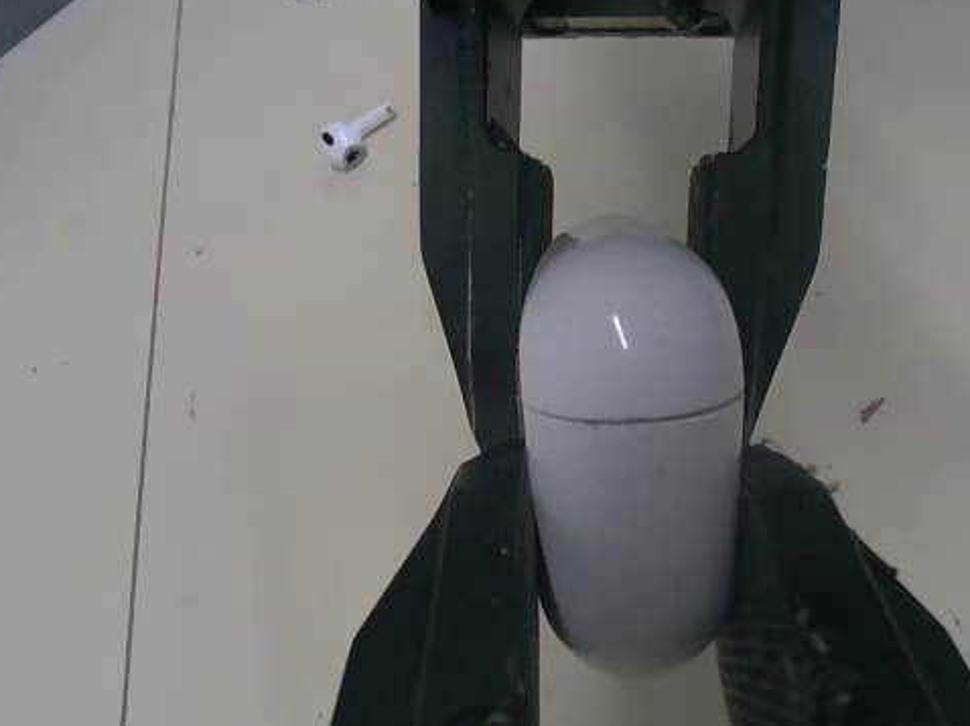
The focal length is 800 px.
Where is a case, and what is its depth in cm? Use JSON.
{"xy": [632, 560], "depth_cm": 7.4}
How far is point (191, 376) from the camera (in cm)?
28.4
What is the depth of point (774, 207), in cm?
9.9
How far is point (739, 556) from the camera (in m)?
0.08
